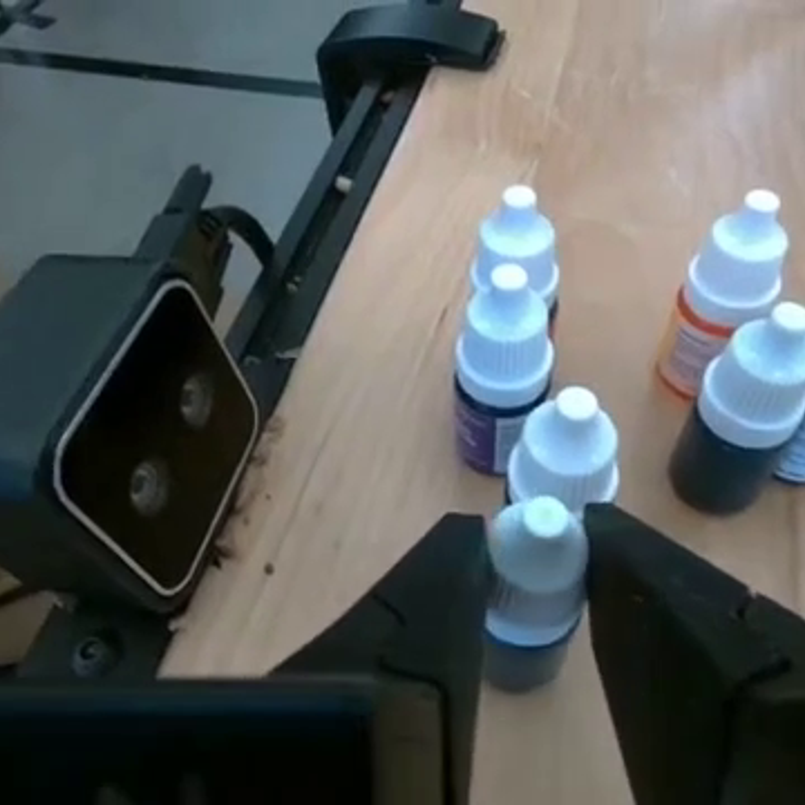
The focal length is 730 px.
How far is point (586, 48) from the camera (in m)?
0.256
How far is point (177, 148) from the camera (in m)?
1.618
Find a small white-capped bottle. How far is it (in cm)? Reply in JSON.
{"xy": [732, 287], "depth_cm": 13.7}
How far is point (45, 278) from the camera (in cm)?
11.4
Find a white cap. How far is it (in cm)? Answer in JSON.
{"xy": [761, 372], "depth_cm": 11.6}
